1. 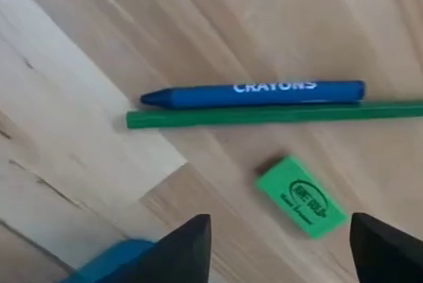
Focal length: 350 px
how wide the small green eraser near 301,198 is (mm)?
22 mm

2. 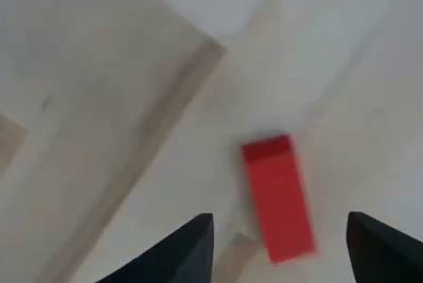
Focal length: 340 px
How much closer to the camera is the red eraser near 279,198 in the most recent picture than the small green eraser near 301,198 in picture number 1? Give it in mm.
22 mm

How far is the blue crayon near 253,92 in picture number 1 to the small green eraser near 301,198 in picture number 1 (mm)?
54 mm

